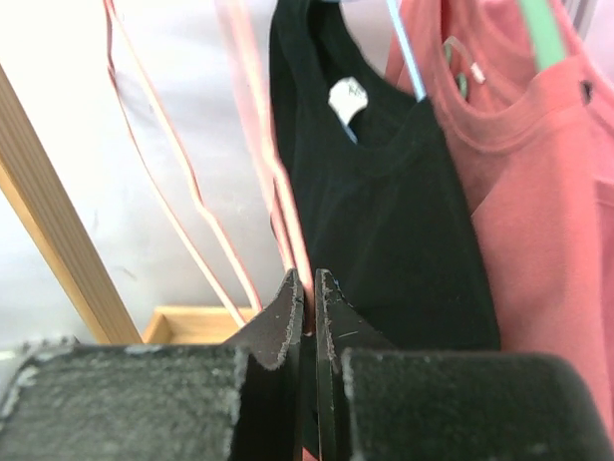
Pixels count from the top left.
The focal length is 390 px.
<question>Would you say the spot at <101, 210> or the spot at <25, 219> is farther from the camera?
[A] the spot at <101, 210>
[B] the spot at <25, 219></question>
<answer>A</answer>
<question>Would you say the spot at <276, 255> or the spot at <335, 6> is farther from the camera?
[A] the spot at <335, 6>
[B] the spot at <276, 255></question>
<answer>B</answer>
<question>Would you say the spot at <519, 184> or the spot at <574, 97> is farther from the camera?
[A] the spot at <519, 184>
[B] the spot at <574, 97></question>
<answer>A</answer>
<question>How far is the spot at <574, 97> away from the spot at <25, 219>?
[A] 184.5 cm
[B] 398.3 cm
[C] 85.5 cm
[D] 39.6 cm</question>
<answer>D</answer>
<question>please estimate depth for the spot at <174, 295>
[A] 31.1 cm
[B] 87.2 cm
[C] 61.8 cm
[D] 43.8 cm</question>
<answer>C</answer>
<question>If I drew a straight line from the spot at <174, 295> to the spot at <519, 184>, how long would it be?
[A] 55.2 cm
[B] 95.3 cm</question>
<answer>A</answer>
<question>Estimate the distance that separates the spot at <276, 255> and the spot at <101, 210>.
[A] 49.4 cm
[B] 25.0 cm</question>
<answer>B</answer>
